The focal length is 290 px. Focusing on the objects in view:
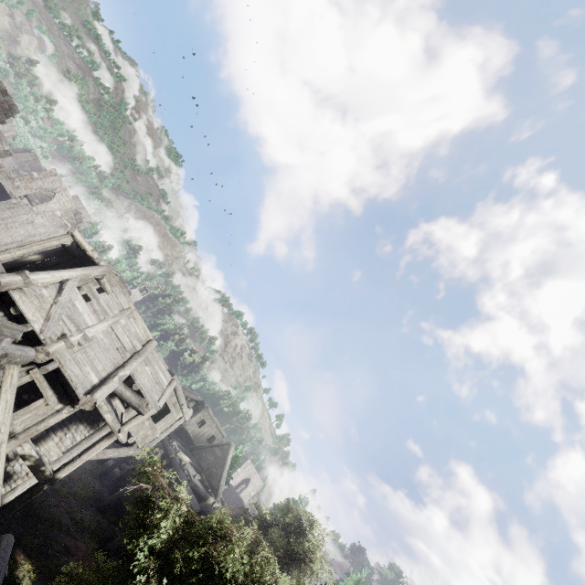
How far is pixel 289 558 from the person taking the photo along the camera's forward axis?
1424 cm

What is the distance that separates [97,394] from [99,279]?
769cm

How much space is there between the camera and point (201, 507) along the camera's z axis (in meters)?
16.8

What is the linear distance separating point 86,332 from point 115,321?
7.29 ft

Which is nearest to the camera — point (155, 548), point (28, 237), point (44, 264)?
point (155, 548)

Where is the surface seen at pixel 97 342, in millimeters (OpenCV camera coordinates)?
(-8001, 2042, 11992)

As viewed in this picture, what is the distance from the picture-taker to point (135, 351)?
1420 cm

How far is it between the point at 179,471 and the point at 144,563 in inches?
634

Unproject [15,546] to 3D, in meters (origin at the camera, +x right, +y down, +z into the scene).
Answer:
(-11.93, 10.91, 12.58)

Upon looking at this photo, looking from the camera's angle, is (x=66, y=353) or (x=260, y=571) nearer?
(x=260, y=571)

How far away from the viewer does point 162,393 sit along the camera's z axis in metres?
14.9

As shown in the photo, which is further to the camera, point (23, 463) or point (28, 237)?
point (28, 237)

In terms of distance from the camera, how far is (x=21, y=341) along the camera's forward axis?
970cm

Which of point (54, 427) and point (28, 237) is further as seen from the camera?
point (28, 237)

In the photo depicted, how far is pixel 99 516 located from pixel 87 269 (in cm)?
1605

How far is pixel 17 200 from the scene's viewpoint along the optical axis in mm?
33094

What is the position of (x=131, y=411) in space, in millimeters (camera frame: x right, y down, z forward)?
(-8385, 6200, 15203)

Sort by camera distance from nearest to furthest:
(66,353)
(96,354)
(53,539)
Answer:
(66,353) → (96,354) → (53,539)

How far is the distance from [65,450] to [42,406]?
5677 millimetres

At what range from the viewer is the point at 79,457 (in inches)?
484

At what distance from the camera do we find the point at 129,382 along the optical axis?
20.2 meters

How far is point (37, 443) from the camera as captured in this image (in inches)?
519

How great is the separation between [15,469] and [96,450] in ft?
12.5
